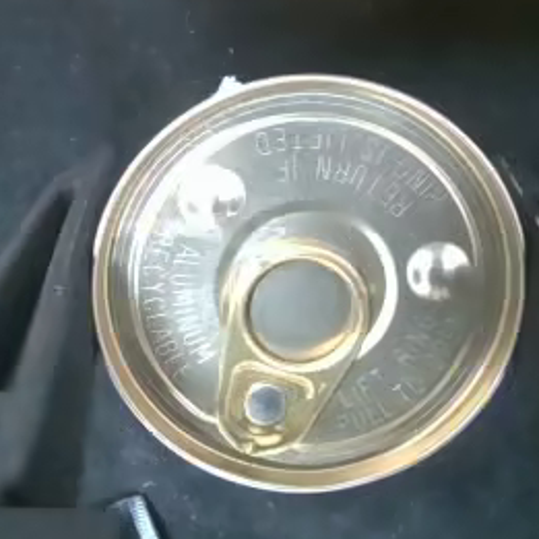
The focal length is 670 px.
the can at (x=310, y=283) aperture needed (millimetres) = 71
